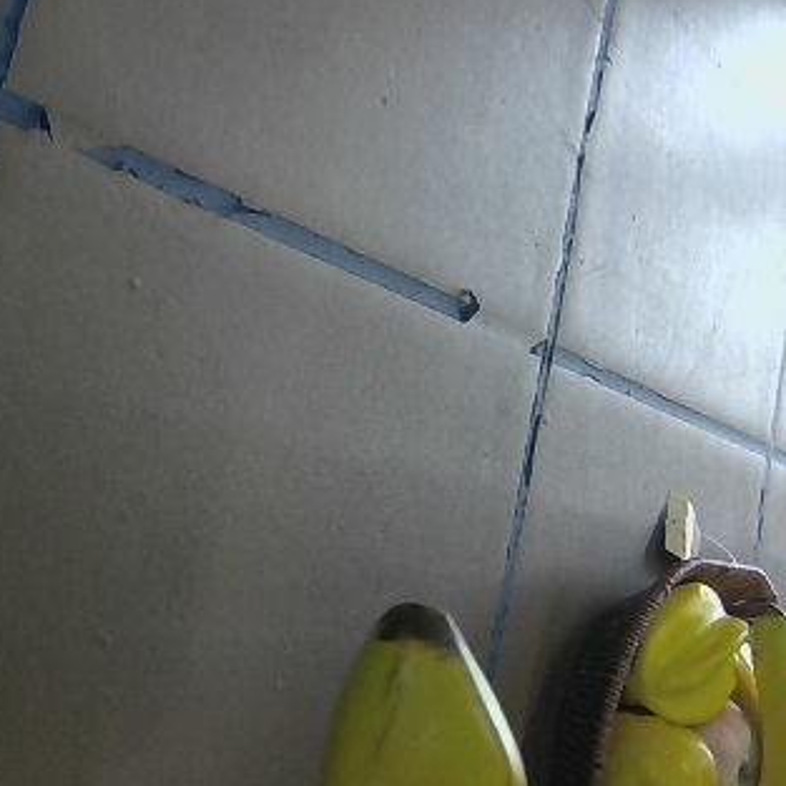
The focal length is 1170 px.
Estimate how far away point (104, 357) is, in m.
0.40
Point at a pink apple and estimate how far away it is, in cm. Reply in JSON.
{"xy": [729, 732], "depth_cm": 67.9}
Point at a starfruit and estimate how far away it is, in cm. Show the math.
Position in the image: (684, 669)
Opposite edges: (647, 635), (734, 674)
Size in the image = sqrt((734 - 647)^2 + (674 - 635)^2) = 95 px
True size ≈ 5.6 cm
Distance = focal length * true size / size in the image = 1170 * 5.6 / 95 = 69.0 cm
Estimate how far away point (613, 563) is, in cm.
72.0
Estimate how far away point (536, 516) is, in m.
0.64
